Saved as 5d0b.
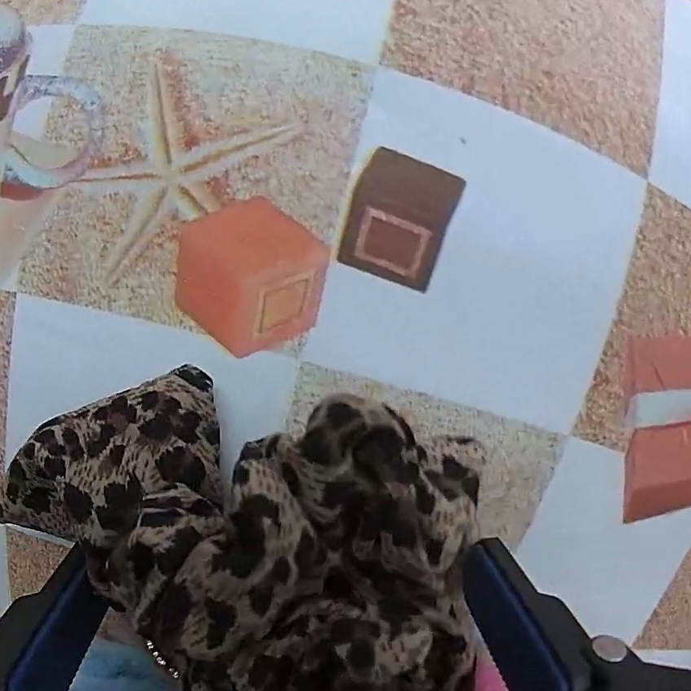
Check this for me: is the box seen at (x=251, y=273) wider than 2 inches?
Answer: no
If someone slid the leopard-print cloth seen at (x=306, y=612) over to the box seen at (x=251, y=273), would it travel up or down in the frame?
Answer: up
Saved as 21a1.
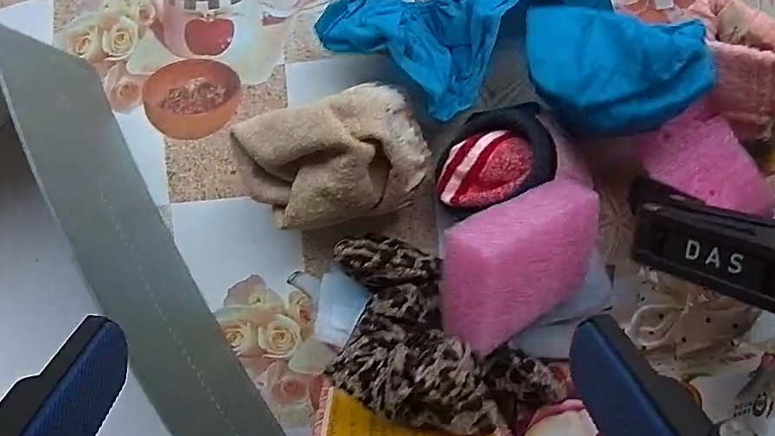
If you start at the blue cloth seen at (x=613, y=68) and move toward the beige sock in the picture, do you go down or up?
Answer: down
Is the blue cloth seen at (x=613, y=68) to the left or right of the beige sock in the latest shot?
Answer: right
